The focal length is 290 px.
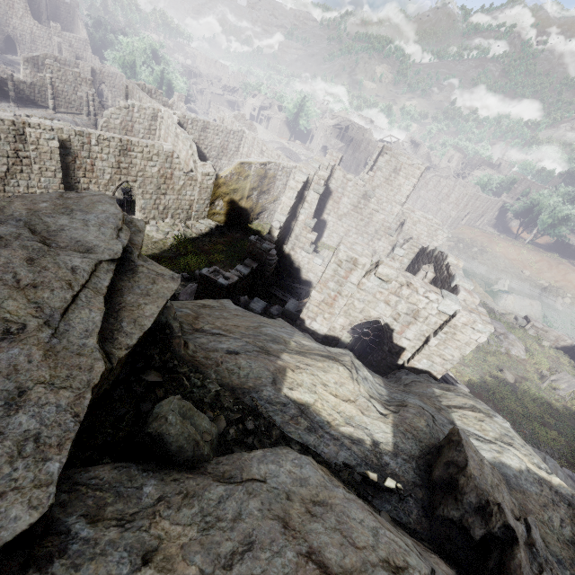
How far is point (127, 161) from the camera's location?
758 inches

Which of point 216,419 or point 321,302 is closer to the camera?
point 216,419

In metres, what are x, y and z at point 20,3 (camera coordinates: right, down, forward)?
(-45.87, -48.80, 49.34)

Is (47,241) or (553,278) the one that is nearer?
(47,241)

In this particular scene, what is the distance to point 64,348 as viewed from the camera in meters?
2.91

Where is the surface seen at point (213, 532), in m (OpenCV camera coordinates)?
(-0.66, 2.17, 2.54)

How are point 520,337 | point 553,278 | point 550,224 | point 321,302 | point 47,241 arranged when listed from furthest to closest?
point 550,224
point 553,278
point 520,337
point 321,302
point 47,241

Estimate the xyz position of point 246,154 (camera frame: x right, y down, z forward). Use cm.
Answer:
(-481, -1569, 3381)

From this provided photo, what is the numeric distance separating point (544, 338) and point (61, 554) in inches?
1480

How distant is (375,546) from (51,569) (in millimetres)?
2722

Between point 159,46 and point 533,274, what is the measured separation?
88955 millimetres

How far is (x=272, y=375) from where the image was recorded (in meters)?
5.41

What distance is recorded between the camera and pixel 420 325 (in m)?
10.8

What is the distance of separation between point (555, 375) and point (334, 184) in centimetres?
2387

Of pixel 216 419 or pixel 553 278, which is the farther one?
pixel 553 278

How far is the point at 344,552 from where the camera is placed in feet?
8.84

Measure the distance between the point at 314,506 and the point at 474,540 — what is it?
2591 mm

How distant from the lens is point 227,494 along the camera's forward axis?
9.59 ft

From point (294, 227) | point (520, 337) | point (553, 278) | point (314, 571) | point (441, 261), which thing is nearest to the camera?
point (314, 571)

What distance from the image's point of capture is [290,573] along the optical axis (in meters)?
2.39

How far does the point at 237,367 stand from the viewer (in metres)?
5.29

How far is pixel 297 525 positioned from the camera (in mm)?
2840

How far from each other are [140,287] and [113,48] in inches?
4199
